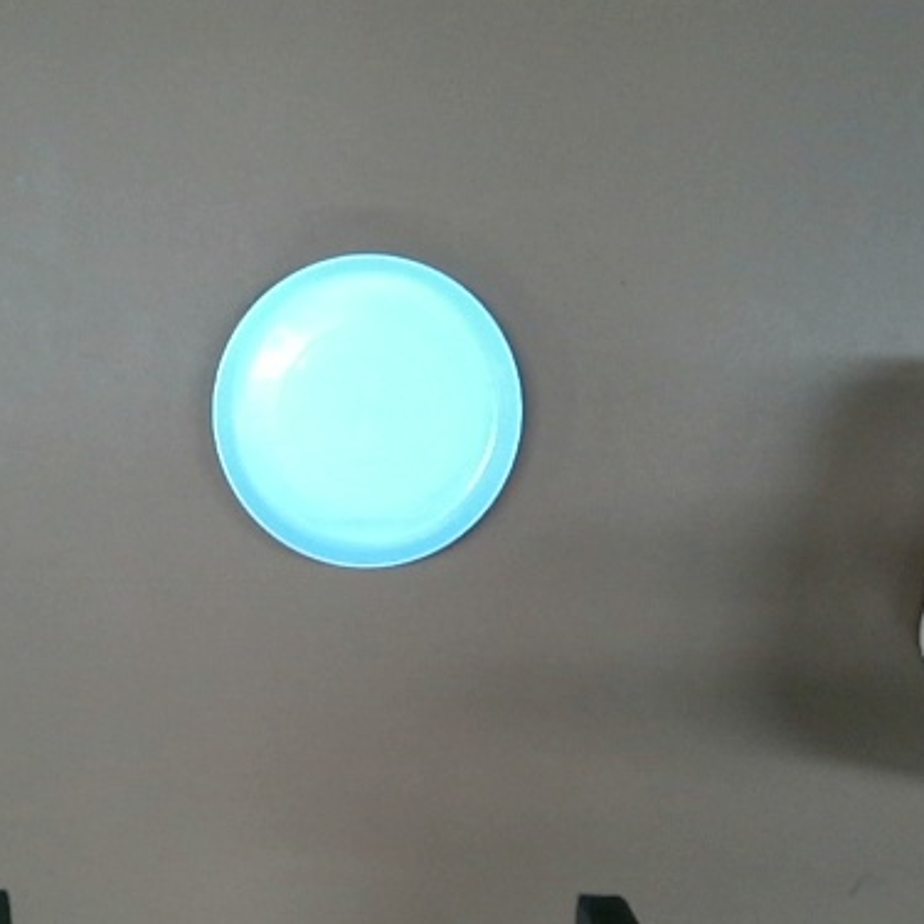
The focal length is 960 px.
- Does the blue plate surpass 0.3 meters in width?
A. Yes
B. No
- B
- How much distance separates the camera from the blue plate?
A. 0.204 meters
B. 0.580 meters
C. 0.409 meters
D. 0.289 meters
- B
